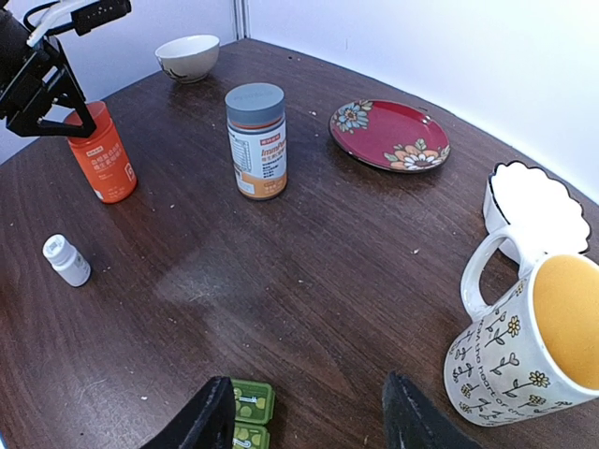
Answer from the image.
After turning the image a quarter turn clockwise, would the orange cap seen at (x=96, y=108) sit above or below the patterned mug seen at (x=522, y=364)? Above
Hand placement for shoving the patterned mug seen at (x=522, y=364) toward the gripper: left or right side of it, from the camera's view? Right
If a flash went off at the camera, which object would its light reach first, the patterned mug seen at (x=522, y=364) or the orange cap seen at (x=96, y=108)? The patterned mug
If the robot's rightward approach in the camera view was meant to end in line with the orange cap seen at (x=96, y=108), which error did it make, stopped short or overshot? Overshot
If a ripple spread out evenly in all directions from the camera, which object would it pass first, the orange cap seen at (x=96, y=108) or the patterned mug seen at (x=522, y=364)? The patterned mug
